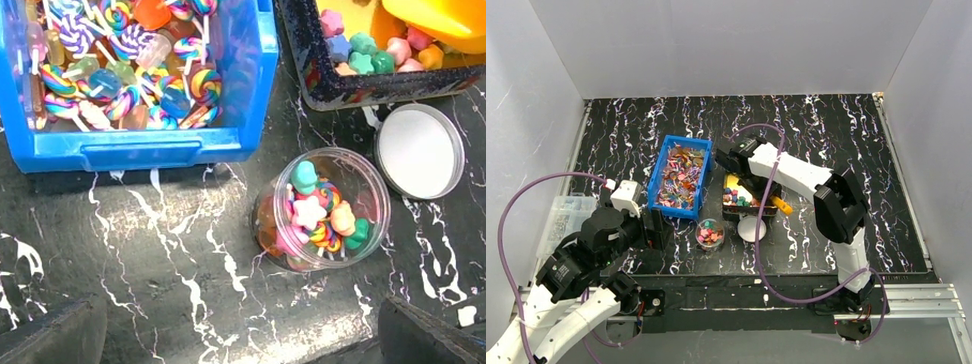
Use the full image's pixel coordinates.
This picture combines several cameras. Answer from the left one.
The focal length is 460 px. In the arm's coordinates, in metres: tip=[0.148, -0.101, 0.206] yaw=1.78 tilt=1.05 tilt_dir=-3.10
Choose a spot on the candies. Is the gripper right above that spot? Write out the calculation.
Candies: pixel (123, 66)
Where the gripper would land: (169, 315)
Error right in the image ≈ -0.041 m
Error up in the image ≈ 0.165 m
Image right, in the arm's axes = (cos(yaw), sin(yaw)) = (cos(1.78), sin(1.78)) = (-0.208, 0.978)
Image up, in the arm's axes = (-sin(yaw), cos(yaw)) = (-0.978, -0.208)
Move = error right × image right + error up × image up = -0.041 × (-0.208, 0.978) + 0.165 × (-0.978, -0.208) = (-0.153, -0.074) m
Goal = tip + move = (0.148, -0.101) + (-0.153, -0.074) = (-0.005, -0.175) m
Length of the move = √((-0.153)² + (-0.074)²) = 0.170 m
Lined up (within 0.02 m)? 0.170 ≥ 0.02, so no
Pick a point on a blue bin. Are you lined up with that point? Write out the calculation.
Blue bin: pixel (134, 151)
Where the gripper would land: (169, 315)
Error right in the image ≈ -0.032 m
Error up in the image ≈ 0.102 m
Image right, in the arm's axes = (cos(yaw), sin(yaw)) = (cos(1.78), sin(1.78)) = (-0.208, 0.978)
Image up, in the arm's axes = (-sin(yaw), cos(yaw)) = (-0.978, -0.208)
Move = error right × image right + error up × image up = -0.032 × (-0.208, 0.978) + 0.102 × (-0.978, -0.208) = (-0.093, -0.053) m
Goal = tip + move = (0.148, -0.101) + (-0.093, -0.053) = (0.055, -0.154) m
Length of the move = √((-0.093)² + (-0.053)²) = 0.107 m
Lined up (within 0.02 m)? 0.107 ≥ 0.02, so no
